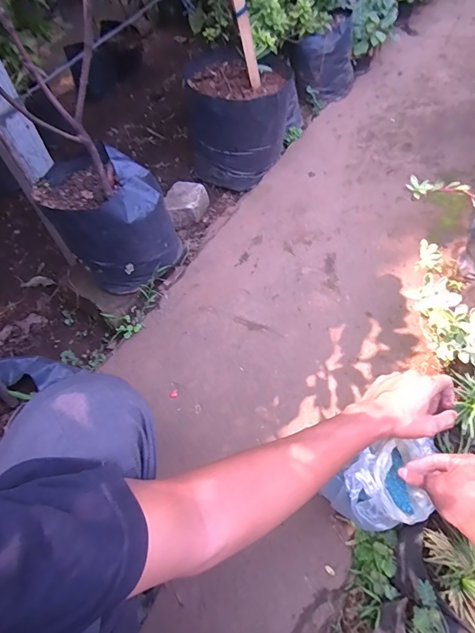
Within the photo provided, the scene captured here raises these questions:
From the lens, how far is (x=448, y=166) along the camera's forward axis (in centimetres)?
102.0

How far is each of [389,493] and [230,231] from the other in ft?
2.148

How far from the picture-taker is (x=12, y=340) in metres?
0.890

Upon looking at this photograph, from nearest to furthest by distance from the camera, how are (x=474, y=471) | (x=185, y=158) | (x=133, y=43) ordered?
1. (x=474, y=471)
2. (x=185, y=158)
3. (x=133, y=43)

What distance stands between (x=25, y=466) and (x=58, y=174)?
0.642 metres

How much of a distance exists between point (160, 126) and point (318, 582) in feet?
4.405

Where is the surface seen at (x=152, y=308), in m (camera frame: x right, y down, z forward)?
(-0.184, -0.018, 0.839)

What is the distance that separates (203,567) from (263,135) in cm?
92.9

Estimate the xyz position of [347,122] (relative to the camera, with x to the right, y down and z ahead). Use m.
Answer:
(0.313, -0.554, 1.132)

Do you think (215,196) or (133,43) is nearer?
(215,196)

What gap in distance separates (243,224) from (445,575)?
2.499 ft

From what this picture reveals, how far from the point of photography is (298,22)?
3.337 feet

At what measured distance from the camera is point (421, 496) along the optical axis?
0.527m

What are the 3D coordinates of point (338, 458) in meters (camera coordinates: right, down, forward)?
(0.107, 0.152, 0.424)

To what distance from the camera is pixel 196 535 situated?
0.312 m

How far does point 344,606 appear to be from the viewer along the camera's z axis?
0.560m

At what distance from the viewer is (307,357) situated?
765mm

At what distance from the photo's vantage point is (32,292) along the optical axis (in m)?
0.983

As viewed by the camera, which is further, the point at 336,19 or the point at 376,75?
the point at 376,75

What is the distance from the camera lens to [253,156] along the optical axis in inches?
39.55

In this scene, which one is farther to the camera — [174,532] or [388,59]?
[388,59]

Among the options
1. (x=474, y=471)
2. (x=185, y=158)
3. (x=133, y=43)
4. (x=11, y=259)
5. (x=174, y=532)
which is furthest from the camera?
(x=133, y=43)

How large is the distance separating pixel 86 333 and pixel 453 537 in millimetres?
759
